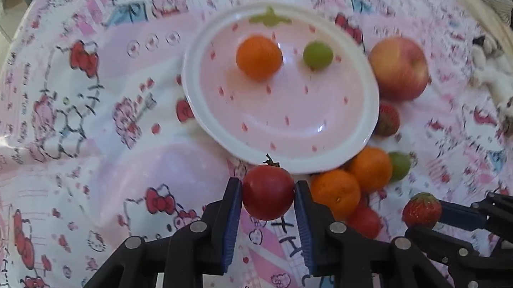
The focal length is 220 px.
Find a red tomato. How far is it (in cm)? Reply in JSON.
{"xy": [267, 193], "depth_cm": 11.3}
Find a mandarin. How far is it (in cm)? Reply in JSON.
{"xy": [259, 57], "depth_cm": 18.5}
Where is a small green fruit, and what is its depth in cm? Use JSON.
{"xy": [318, 55], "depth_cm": 21.9}
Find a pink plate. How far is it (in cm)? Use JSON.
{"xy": [337, 151], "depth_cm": 18.5}
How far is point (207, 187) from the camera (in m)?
0.162
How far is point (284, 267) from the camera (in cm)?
14.2
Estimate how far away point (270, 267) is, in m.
0.143
